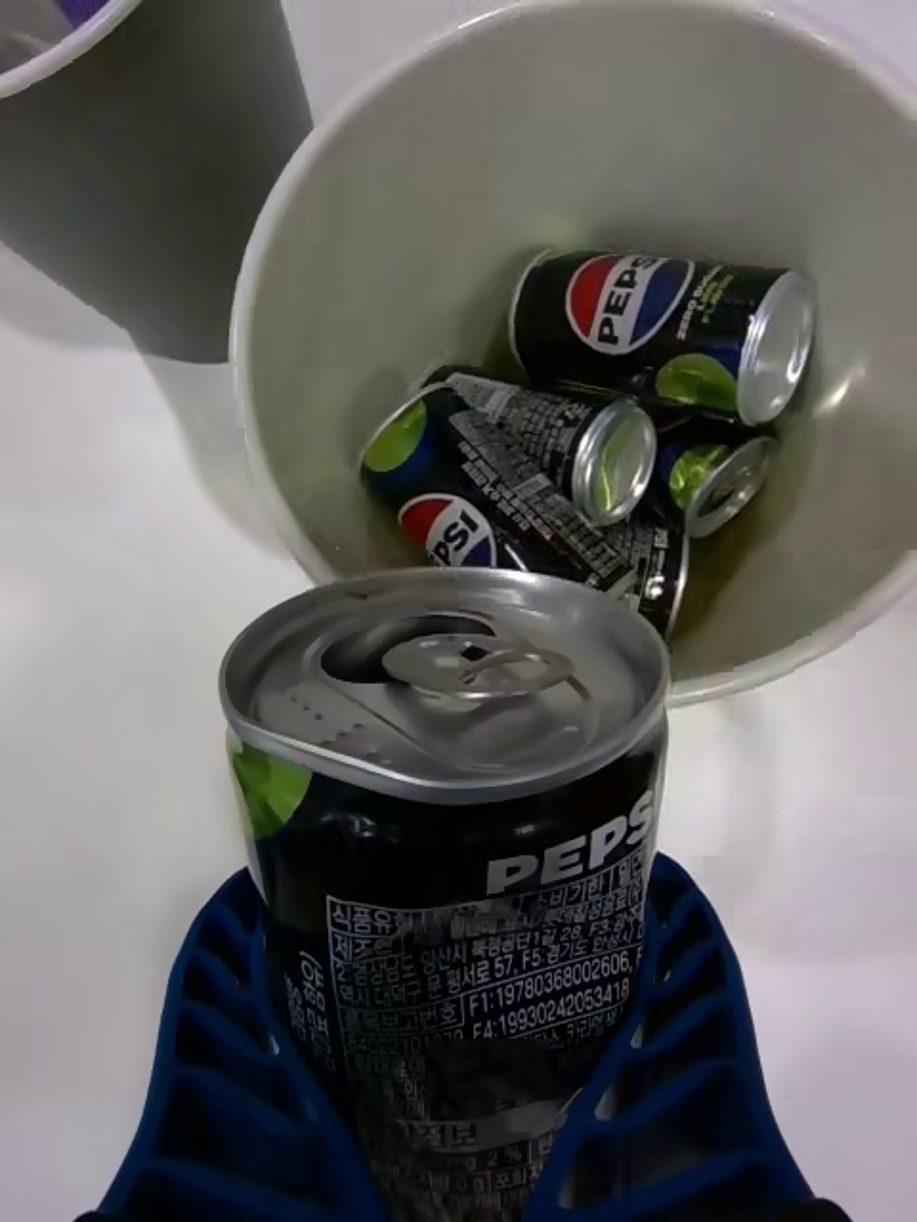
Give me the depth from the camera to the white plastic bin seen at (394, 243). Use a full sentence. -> In this image, the depth of the white plastic bin seen at (394, 243) is roughly 0.266m.
